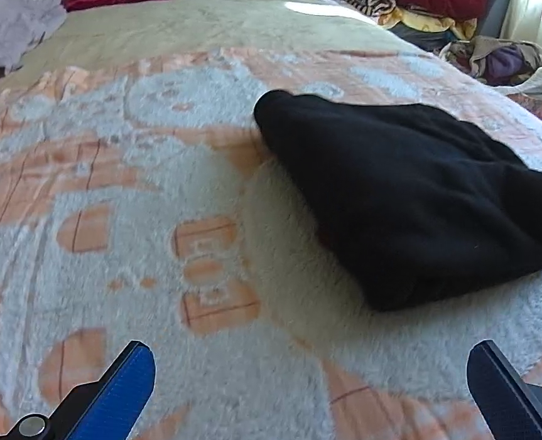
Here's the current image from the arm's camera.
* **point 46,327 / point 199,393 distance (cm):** 10.7
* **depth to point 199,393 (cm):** 17.7
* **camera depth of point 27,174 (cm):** 32.2
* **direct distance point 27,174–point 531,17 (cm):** 208.6
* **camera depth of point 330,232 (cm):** 24.4
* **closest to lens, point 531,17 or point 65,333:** point 65,333
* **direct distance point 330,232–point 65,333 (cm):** 17.7
